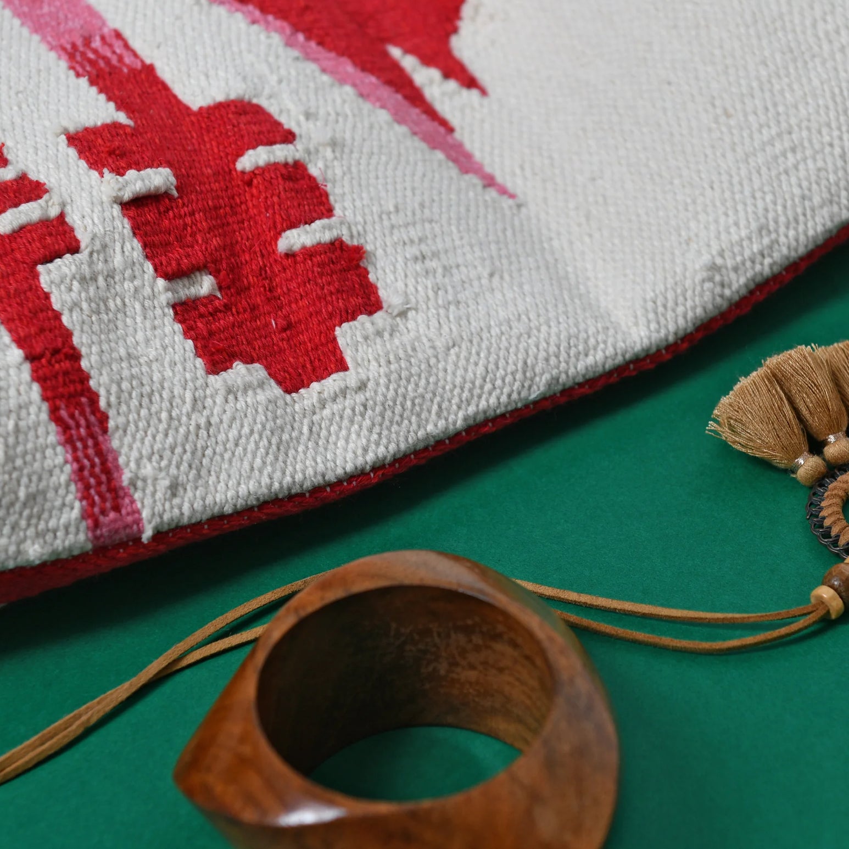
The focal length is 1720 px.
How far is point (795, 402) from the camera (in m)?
0.461
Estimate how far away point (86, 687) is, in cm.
42.4
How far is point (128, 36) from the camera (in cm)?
50.3
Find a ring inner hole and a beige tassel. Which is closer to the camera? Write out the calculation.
Ring inner hole: pixel (400, 674), depth: about 40.3 cm
Beige tassel: pixel (766, 426), depth: about 45.7 cm
Compare the depths: 40.3 < 45.7
Answer: ring inner hole
